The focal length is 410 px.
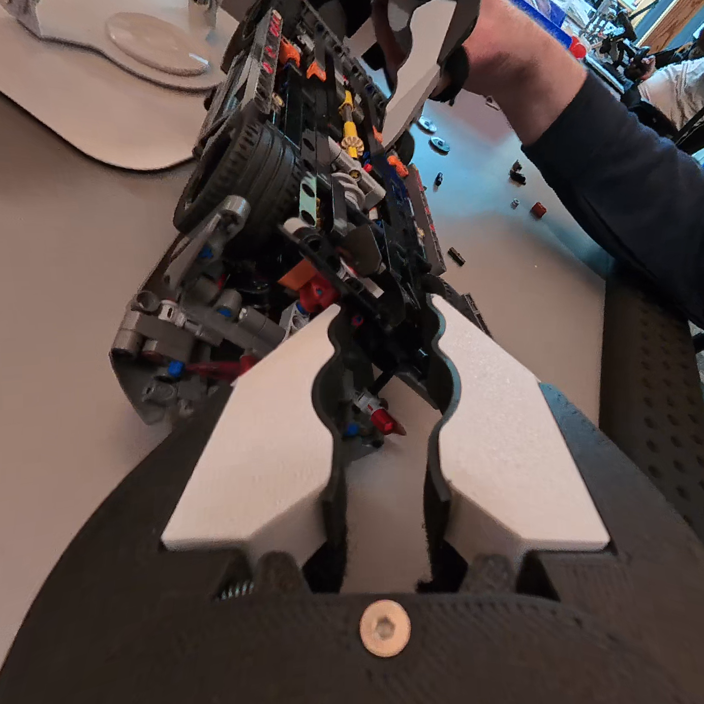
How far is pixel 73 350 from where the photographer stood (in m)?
0.17

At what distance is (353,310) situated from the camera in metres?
0.14

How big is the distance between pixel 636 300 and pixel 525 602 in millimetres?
420

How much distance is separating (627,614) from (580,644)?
0.036 ft

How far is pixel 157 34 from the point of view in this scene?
290mm

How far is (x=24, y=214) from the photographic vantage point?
0.645ft

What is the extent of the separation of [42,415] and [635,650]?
182mm

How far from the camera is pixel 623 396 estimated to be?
0.29m

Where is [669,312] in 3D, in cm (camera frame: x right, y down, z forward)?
(32.7, -4.1, 38.8)

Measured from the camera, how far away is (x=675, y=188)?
0.33 metres

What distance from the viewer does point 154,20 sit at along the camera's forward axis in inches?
11.72

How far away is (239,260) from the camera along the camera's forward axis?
0.450 ft

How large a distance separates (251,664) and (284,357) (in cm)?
6.6

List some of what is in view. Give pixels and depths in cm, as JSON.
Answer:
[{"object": "table", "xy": [5, 331], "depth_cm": 16.8}]

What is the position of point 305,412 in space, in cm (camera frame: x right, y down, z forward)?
(-0.9, 1.3, 8.7)
